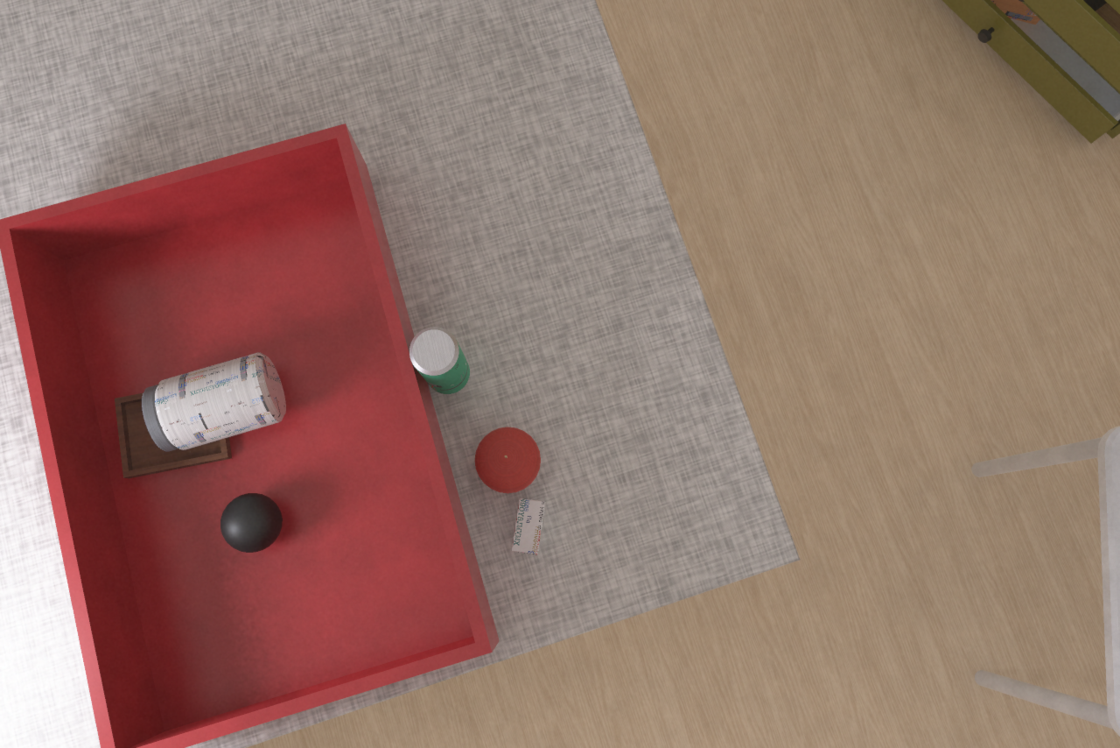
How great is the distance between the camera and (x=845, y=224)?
188.0 cm

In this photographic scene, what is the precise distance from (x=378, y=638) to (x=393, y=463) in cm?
20.0

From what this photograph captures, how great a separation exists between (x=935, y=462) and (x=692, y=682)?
2.033 ft

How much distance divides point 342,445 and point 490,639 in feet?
0.979

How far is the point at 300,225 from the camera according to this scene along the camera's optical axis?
3.821 feet

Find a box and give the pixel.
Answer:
(528, 526)

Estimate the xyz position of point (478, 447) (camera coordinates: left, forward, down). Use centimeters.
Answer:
(9.3, 107.4, 8.3)

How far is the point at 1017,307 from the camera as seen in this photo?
185.0 cm

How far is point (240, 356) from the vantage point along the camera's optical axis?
113.5 cm

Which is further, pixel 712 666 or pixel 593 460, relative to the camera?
pixel 712 666

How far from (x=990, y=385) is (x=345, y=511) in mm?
1306

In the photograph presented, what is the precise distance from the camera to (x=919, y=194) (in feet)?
6.207

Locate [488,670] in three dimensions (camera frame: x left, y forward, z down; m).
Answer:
(0.130, 1.725, 0.541)

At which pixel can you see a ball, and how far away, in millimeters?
(251, 522), 1035 millimeters

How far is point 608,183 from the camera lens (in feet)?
3.865

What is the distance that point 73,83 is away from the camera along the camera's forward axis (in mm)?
1201

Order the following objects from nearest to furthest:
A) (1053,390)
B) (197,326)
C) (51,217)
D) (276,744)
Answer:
(51,217), (197,326), (276,744), (1053,390)

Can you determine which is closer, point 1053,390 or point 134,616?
point 134,616

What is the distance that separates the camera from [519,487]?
3.481 feet
